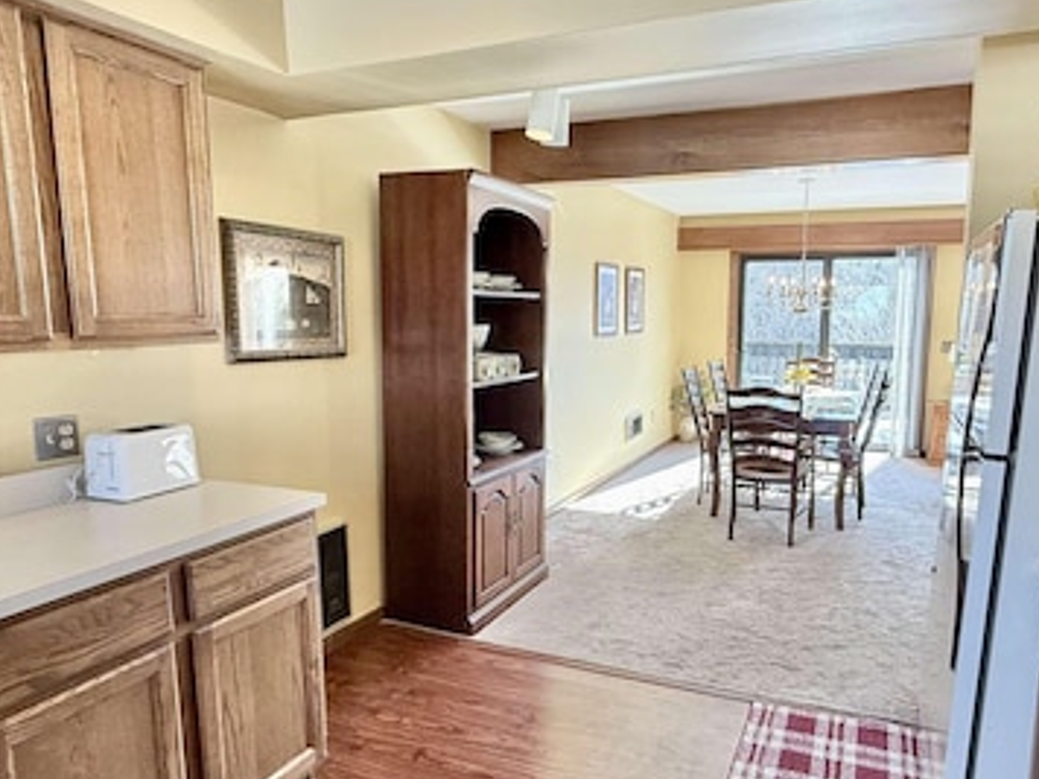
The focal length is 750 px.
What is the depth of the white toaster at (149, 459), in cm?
215.4
